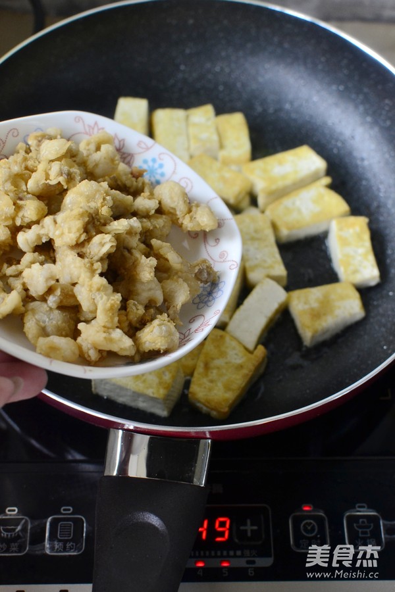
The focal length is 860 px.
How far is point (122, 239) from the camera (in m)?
0.465
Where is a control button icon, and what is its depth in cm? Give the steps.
Location: (65, 534)
Opposite edges: (58, 554), (72, 508)
Apparent size = sqrt((72 - 58)^2 + (554 - 508)^2) = 48 px
True size: about 2.9 cm
Depth = focal length * true size / apparent size = 860 * 2.9 / 48 = 52.0 cm
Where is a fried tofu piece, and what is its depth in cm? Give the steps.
Location: (145, 389)
Opposite edges: (93, 391), (182, 388)
Apparent size = sqrt((182 - 93)^2 + (391 - 388)^2) = 89 px
True size: about 5.8 cm
Depth = focal length * true size / apparent size = 860 * 5.8 / 89 = 56.0 cm
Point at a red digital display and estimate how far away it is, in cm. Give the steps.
Location: (233, 537)
Opposite edges: (192, 550), (270, 527)
Apparent size = sqrt((270 - 192)^2 + (550 - 527)^2) = 81 px
True size: about 4.8 cm
Depth = focal length * true size / apparent size = 860 * 4.8 / 81 = 51.0 cm
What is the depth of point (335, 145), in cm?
70.5
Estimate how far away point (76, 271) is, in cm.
44.8
